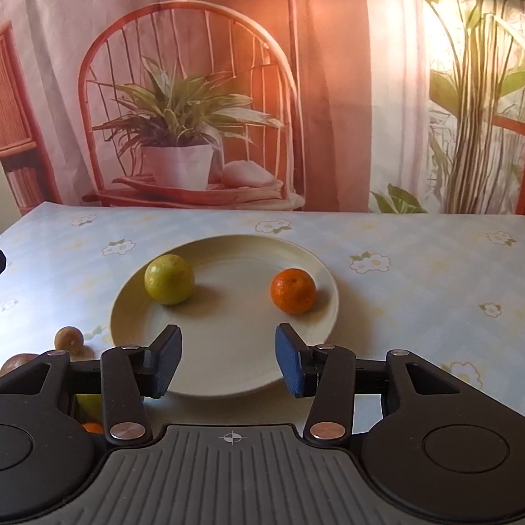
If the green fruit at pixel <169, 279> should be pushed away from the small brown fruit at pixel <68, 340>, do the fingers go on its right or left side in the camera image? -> left
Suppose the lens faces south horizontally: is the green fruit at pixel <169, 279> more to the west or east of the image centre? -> east
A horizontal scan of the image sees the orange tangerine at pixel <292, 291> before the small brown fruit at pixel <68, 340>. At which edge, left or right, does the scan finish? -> left
